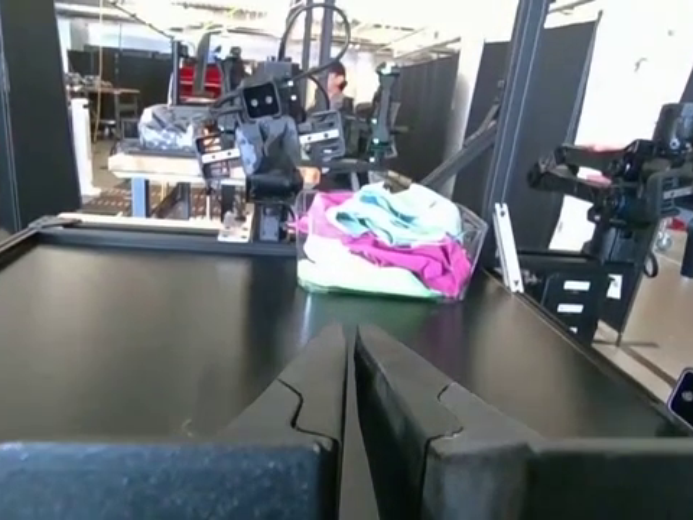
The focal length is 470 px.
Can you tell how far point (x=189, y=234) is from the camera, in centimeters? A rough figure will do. 76
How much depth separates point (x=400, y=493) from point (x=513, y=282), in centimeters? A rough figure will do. 64
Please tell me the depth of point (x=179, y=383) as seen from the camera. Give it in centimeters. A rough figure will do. 39
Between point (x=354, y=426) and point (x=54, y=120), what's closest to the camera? point (x=354, y=426)
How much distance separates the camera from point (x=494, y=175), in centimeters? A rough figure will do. 75
